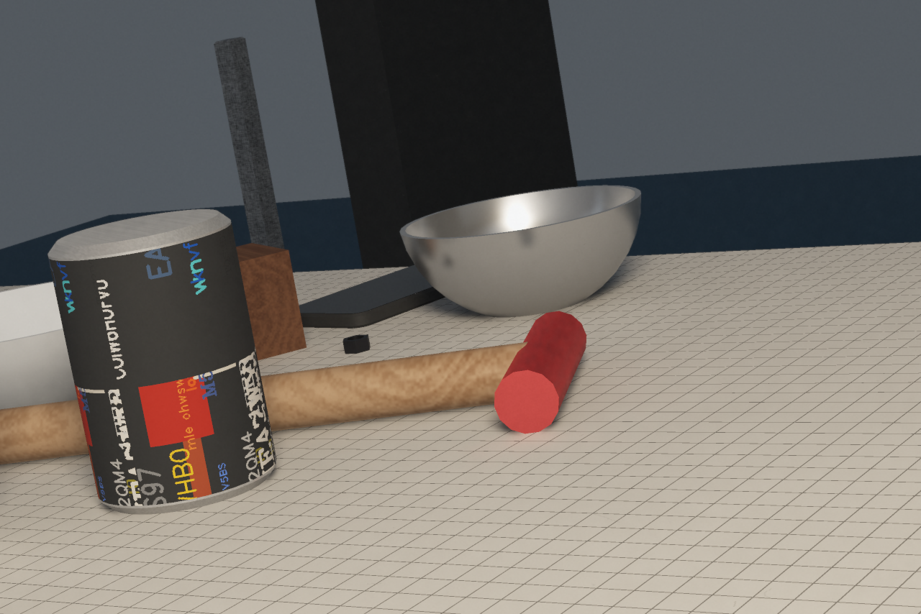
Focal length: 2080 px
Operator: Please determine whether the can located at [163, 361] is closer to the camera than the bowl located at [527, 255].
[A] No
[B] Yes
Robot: [B]
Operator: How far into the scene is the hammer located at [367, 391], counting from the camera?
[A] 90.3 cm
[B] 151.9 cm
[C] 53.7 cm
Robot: [A]
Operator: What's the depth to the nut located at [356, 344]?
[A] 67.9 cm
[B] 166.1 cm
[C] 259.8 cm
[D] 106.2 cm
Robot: [D]
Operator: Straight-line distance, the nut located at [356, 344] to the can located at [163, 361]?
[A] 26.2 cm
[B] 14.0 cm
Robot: [A]
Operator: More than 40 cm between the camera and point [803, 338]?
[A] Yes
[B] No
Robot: [A]
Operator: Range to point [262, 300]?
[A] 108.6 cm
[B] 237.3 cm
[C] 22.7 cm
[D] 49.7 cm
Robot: [A]
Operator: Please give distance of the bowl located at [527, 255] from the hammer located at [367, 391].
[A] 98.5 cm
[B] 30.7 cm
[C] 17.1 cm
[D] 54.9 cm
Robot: [C]
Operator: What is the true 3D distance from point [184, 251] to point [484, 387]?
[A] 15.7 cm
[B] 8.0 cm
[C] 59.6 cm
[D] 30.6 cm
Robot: [A]
